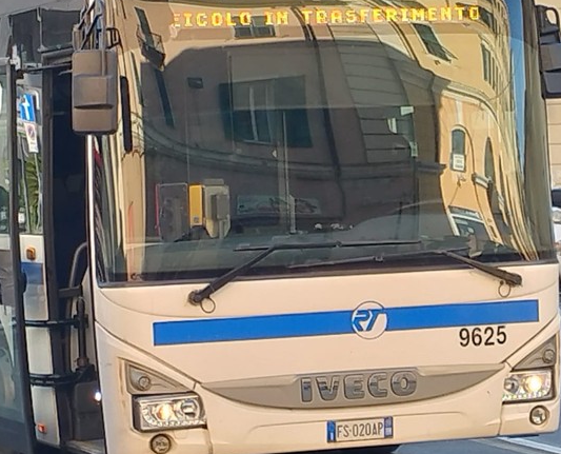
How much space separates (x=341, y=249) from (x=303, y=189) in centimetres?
34

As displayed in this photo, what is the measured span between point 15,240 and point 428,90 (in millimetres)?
2384

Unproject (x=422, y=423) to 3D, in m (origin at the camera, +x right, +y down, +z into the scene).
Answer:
(0.68, 0.95, 7.68)

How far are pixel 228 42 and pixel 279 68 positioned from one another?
272 mm

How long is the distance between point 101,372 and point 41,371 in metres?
0.93

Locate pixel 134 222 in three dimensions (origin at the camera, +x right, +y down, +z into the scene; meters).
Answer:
(-0.68, -0.02, 7.38)

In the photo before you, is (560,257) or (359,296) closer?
(359,296)

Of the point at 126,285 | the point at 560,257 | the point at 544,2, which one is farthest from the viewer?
the point at 544,2

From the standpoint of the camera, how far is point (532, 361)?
25.8 ft

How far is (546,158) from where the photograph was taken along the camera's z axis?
26.3ft

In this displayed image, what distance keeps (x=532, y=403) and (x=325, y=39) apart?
2060 mm

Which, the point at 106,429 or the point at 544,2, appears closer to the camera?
the point at 106,429

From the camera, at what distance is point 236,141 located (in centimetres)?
752

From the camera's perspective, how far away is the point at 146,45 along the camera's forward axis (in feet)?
24.5

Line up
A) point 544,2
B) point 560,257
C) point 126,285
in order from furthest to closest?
point 544,2
point 560,257
point 126,285

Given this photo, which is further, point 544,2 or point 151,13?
point 544,2

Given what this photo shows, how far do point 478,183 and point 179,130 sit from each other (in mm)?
1487

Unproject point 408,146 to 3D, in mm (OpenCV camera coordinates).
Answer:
(622, -388, 7707)

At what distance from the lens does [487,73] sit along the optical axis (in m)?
7.83

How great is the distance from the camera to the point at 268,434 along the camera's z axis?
7.48 meters

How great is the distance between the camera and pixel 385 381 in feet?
25.0

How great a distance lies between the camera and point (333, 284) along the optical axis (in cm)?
751

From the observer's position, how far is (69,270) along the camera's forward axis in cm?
824
